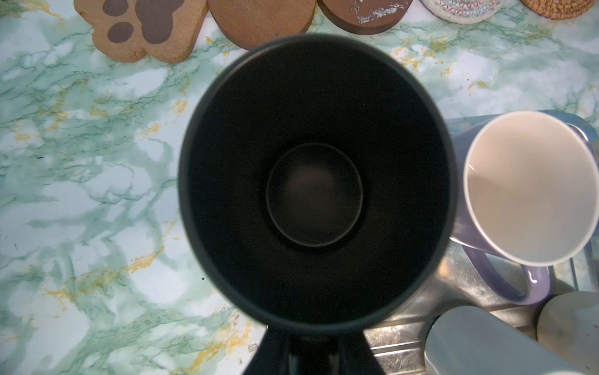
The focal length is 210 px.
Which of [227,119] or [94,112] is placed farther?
[94,112]

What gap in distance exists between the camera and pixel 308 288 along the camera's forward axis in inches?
3.32

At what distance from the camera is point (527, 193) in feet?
0.524

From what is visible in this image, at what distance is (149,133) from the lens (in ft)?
0.674

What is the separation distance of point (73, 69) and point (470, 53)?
1.345 ft

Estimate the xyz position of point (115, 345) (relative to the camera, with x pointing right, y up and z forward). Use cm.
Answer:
(-17.7, -14.3, 18.8)

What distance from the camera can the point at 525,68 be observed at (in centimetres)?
22.9

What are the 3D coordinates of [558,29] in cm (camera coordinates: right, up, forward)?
(27.8, 15.3, 23.5)

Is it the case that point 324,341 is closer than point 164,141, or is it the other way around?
point 324,341

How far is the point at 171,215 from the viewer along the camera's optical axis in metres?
0.200

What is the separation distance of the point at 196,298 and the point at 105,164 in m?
0.148

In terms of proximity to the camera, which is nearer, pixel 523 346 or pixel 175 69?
pixel 523 346

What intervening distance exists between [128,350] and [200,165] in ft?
0.761

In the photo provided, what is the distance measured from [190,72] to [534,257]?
30.8 cm

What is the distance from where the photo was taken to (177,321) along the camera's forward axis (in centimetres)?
19.2

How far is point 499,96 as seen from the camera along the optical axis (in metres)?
0.225

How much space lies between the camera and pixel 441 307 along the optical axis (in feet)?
0.664

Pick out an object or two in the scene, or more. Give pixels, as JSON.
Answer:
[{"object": "black mug", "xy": [314, 182]}]
